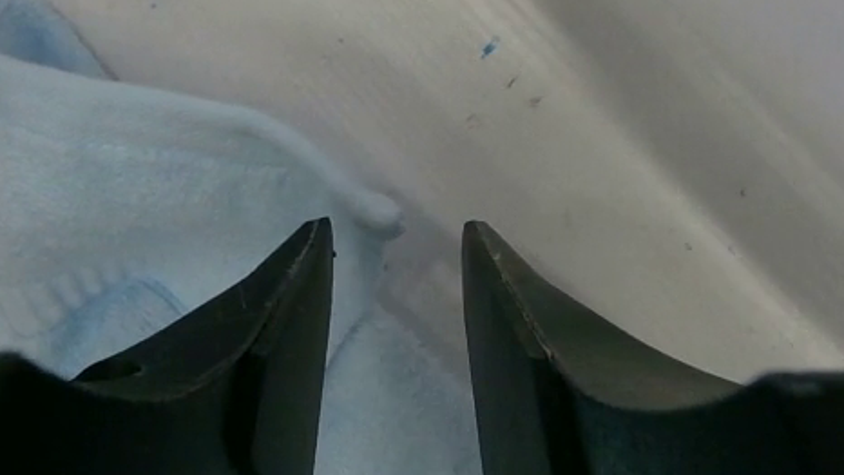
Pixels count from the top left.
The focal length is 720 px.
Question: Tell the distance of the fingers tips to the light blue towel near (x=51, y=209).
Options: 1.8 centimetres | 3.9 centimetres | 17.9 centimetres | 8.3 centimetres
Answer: 8.3 centimetres

